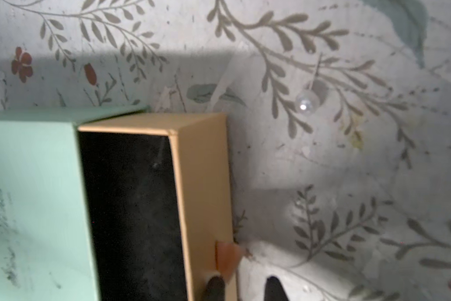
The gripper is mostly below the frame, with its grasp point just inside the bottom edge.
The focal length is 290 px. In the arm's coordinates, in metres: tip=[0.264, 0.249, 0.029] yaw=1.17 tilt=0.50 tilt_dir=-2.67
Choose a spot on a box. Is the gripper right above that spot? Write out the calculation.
Box: at (85, 279)
Spot straight below the gripper: (269, 259)
Offset right in the picture ≈ -0.051 m
Offset up in the picture ≈ 0.002 m
Picture right, in the arm's axes = (cos(yaw), sin(yaw)) = (cos(1.17), sin(1.17)) = (0.390, 0.921)
Picture up, in the arm's axes = (-sin(yaw), cos(yaw)) = (-0.921, 0.390)
Move = offset right * picture right + offset up * picture up = -0.051 * (0.390, 0.921) + 0.002 * (-0.921, 0.390) = (-0.022, -0.046) m
Goal = tip + move = (0.264, 0.249) + (-0.022, -0.046) = (0.242, 0.203) m
Distance to move = sqrt((-0.022)^2 + (-0.046)^2) = 0.051 m
Lined up (within 0.02 m)? 0.051 >= 0.02, so no
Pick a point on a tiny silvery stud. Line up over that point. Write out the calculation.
Tiny silvery stud: at (307, 100)
Spot straight below the gripper: (269, 259)
Offset right in the picture ≈ 0.013 m
Offset up in the picture ≈ 0.058 m
Picture right, in the arm's axes = (cos(yaw), sin(yaw)) = (cos(1.17), sin(1.17)) = (0.390, 0.921)
Picture up, in the arm's axes = (-sin(yaw), cos(yaw)) = (-0.921, 0.390)
Move = offset right * picture right + offset up * picture up = 0.013 * (0.390, 0.921) + 0.058 * (-0.921, 0.390) = (-0.048, 0.035) m
Goal = tip + move = (0.264, 0.249) + (-0.048, 0.035) = (0.216, 0.284) m
Distance to move = sqrt((-0.048)^2 + 0.035^2) = 0.059 m
Lined up already (within 0.02 m)? 0.059 >= 0.02, so no
